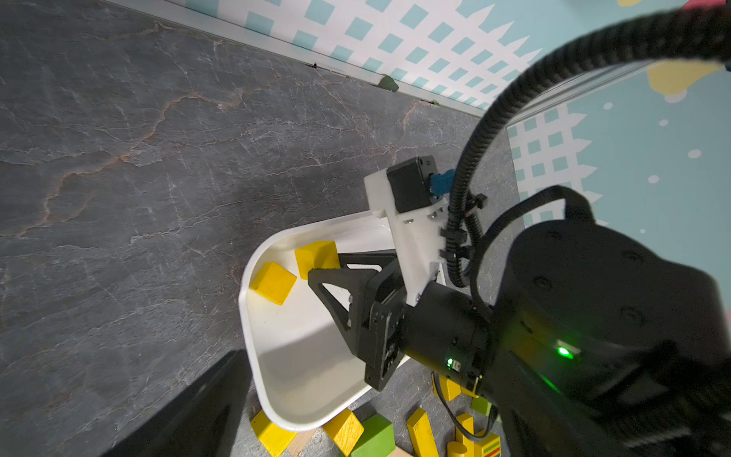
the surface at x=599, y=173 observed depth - 59 cm.
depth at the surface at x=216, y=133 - 26 cm.
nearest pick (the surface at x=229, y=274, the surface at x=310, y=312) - The surface at x=229, y=274.
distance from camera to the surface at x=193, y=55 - 26 cm.
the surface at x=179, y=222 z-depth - 23 cm.
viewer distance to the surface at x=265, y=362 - 26 cm.
